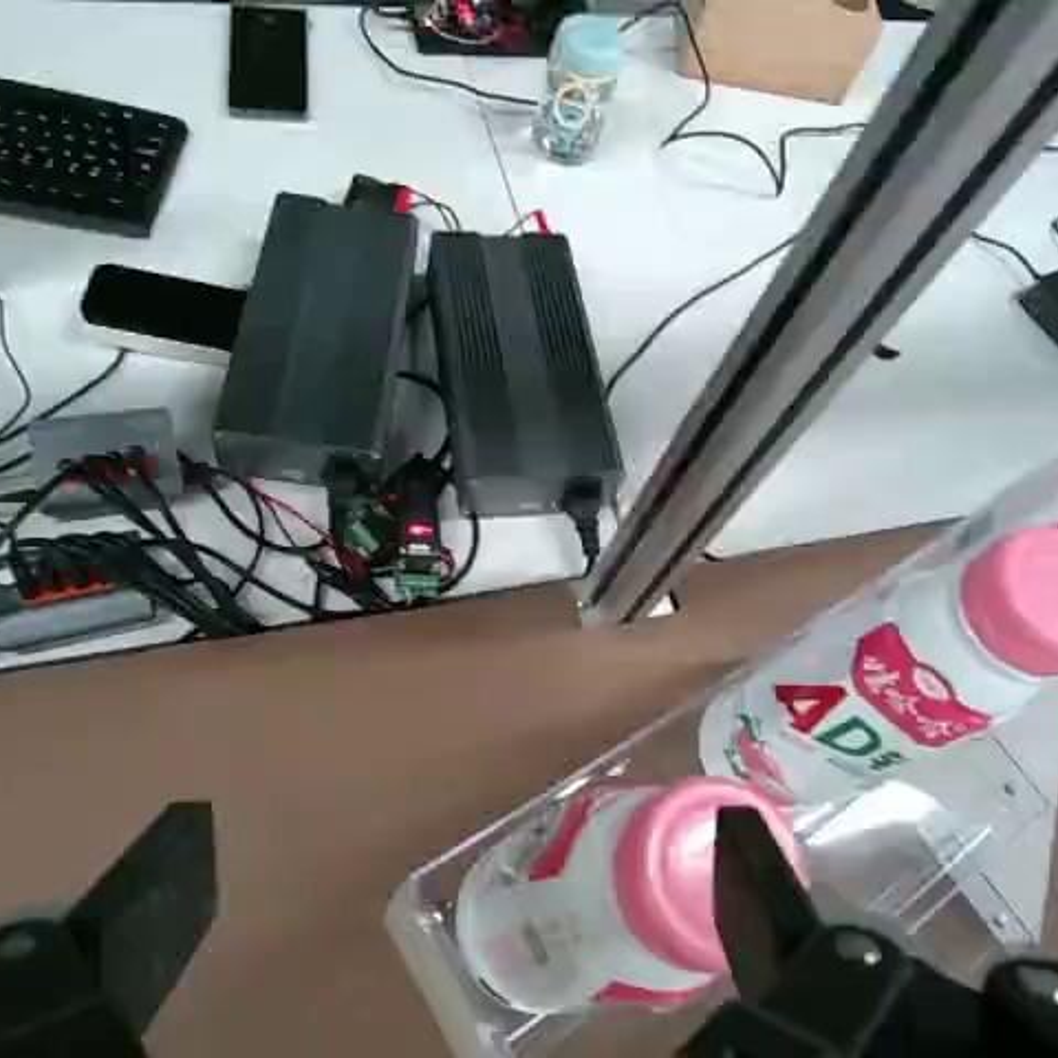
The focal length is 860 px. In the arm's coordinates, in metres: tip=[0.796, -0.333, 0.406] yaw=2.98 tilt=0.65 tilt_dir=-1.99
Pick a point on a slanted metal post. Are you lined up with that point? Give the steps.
Slanted metal post: at (845, 265)
Spot straight below the gripper: (384, 948)
Gap right in the picture ≈ 0.140 m
Gap up in the picture ≈ 0.212 m
Picture right, in the arm's axes = (cos(yaw), sin(yaw)) = (cos(2.98), sin(2.98)) = (-0.987, 0.161)
Picture up, in the arm's axes = (-sin(yaw), cos(yaw)) = (-0.161, -0.987)
Move = gap right * picture right + gap up * picture up = 0.140 * (-0.987, 0.161) + 0.212 * (-0.161, -0.987) = (-0.172, -0.187) m
Target = tip + move = (0.796, -0.333) + (-0.172, -0.187) = (0.624, -0.520) m
Distance to move = sqrt((-0.172)^2 + (-0.187)^2) = 0.254 m
Lined up (within 0.02 m)? 0.254 >= 0.02, so no
